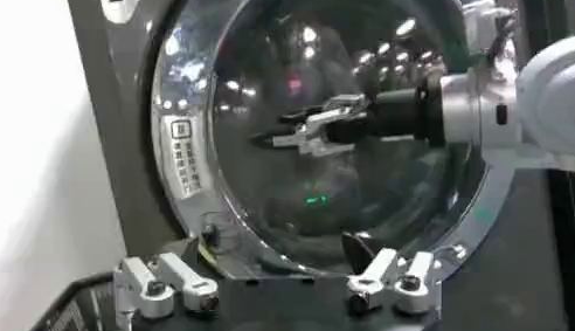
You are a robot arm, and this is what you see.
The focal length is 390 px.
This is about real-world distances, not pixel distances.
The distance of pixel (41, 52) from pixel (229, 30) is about 100.2 cm.
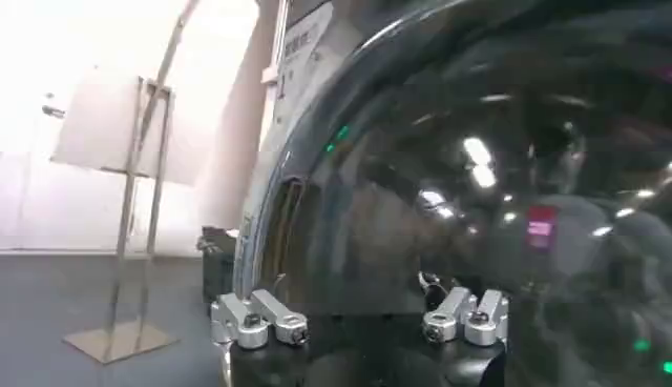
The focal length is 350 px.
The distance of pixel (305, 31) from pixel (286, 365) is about 41.3 cm.
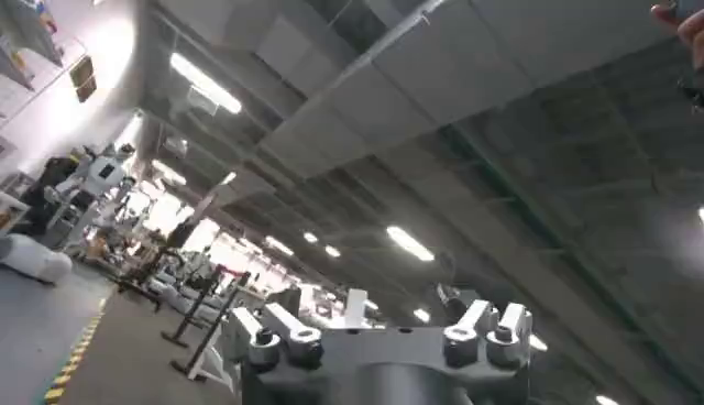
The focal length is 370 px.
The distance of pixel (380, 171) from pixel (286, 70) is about 234.9 cm.
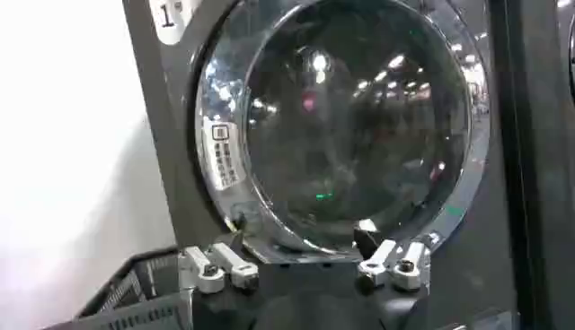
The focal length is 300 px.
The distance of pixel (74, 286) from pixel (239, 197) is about 116.1 cm.
